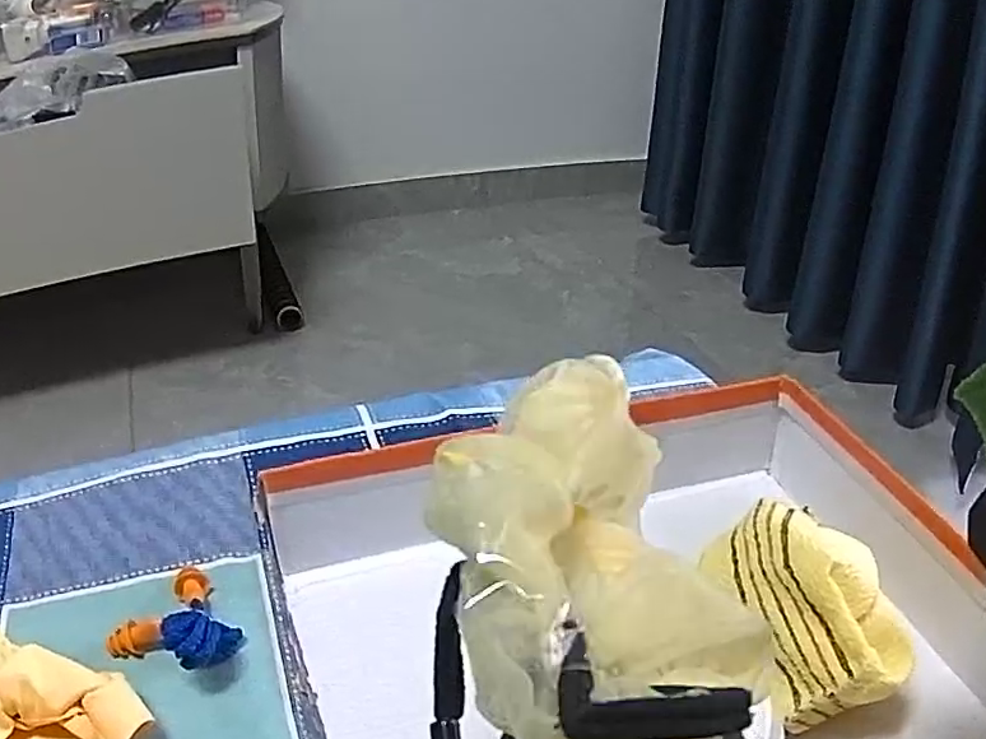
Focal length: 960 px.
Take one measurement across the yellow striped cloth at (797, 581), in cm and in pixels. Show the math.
Actual span ≈ 8.0 cm
Endpoints: (756, 501), (862, 708)
Apparent span = √((862 - 756)² + (708 - 501)²) = 233 px
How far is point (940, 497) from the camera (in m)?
1.09
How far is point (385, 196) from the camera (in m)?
1.60
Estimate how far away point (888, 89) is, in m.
1.10
